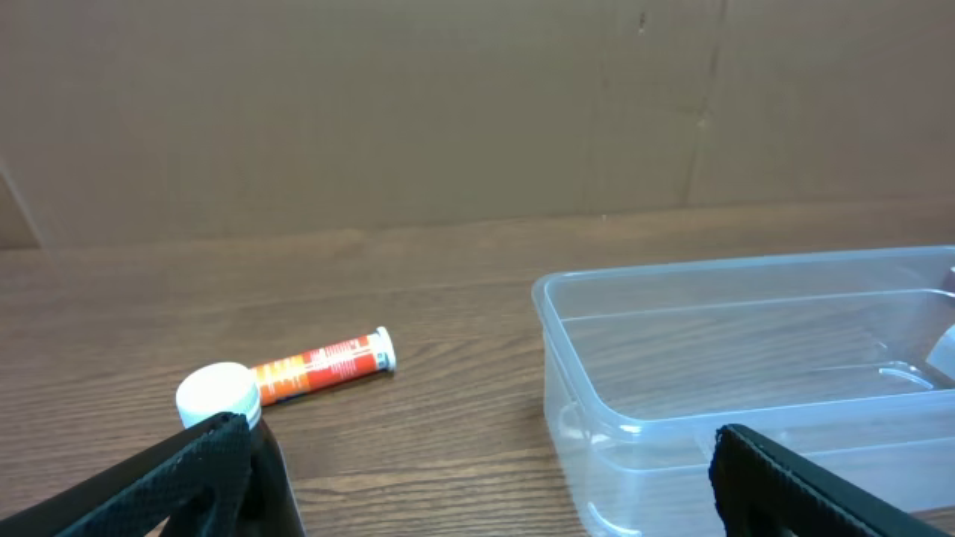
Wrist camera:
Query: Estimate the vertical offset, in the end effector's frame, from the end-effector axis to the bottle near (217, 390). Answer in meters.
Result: down: 0.058 m
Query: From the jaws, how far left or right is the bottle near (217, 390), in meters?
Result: left: 0.107 m
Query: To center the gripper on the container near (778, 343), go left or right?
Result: right
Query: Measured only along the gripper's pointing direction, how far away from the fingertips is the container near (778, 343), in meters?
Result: 0.227 m
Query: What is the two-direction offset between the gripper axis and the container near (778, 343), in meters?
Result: right: 0.222 m and down: 0.134 m
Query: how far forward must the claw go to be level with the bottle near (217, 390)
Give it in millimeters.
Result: 84 mm
